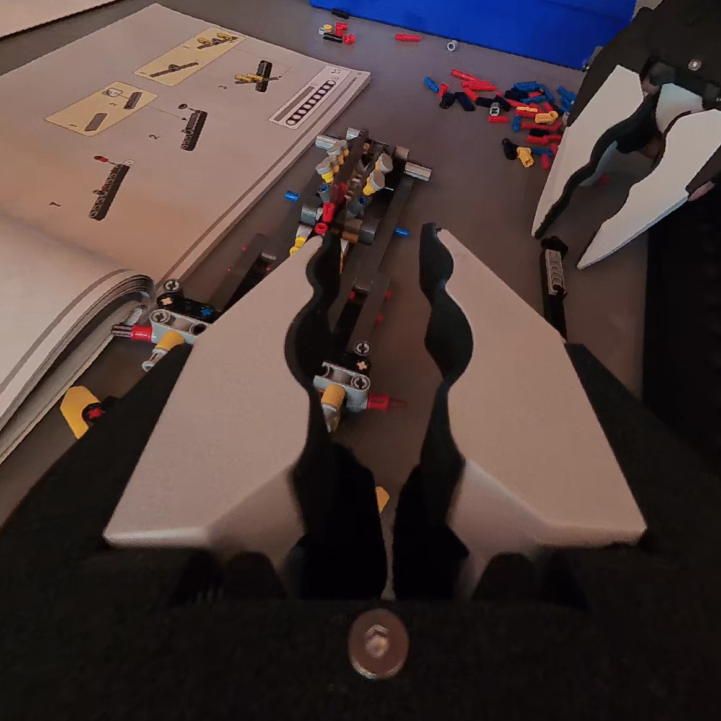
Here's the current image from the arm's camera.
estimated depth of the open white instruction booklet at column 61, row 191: 25 cm
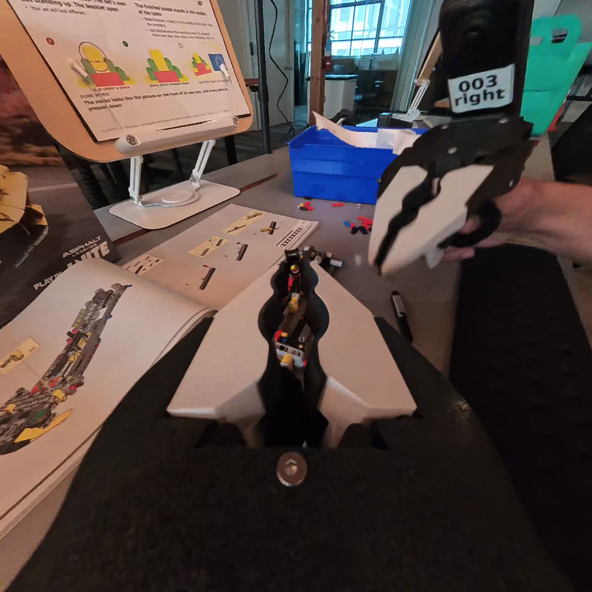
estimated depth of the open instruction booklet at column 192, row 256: 36 cm
